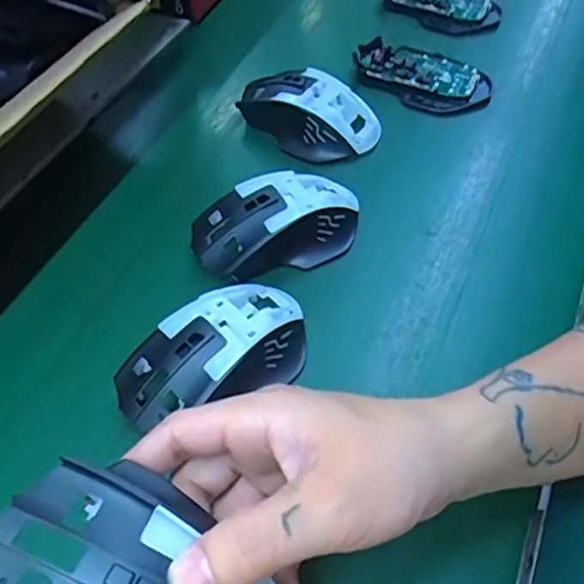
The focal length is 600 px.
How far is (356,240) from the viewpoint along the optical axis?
15.74 inches

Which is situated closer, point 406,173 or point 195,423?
point 195,423

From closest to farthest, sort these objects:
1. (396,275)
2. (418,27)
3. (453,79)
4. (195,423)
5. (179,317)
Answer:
1. (195,423)
2. (179,317)
3. (396,275)
4. (453,79)
5. (418,27)

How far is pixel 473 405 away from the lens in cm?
23.6

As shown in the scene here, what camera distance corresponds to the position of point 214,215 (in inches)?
15.67

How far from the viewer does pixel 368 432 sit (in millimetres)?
215

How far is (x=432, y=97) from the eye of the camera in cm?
48.7

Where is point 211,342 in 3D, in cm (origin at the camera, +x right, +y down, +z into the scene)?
(-4.3, 2.7, 32.1)

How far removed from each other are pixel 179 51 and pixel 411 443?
1.652 feet

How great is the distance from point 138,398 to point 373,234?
18.8cm

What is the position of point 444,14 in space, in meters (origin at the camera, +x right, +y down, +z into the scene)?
(0.141, -0.258, 0.554)

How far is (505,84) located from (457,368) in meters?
0.275

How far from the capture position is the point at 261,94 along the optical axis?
1.527 ft

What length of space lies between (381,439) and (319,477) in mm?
27

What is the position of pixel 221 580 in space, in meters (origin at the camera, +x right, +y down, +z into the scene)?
(-0.022, 0.091, 0.189)

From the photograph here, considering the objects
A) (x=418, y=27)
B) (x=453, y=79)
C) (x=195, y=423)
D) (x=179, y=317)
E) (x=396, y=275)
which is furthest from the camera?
(x=418, y=27)

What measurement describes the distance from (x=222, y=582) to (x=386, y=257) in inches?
9.96

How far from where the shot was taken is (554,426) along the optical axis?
0.789ft

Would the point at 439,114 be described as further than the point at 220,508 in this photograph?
Yes

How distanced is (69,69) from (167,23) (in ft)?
0.818

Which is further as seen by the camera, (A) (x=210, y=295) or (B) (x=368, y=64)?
(B) (x=368, y=64)

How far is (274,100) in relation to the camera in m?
0.449

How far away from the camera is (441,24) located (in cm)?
55.2
